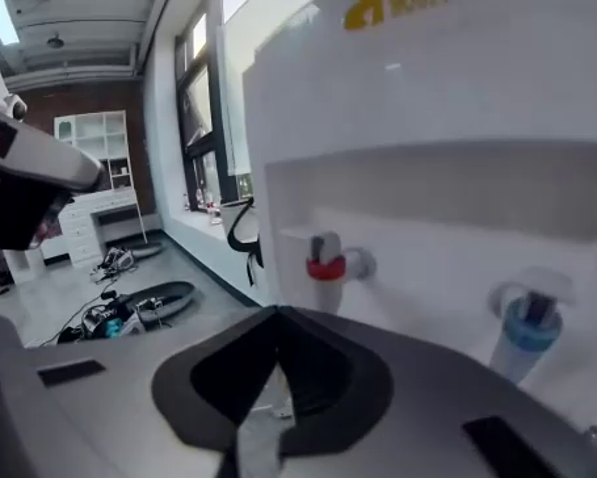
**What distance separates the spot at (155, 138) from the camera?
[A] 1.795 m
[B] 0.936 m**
A

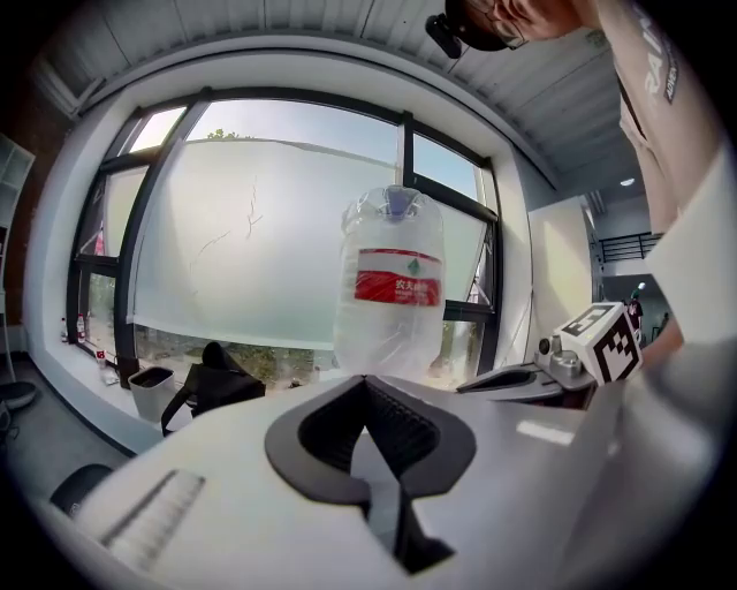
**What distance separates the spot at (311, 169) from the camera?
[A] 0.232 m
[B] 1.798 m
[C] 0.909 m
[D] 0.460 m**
C

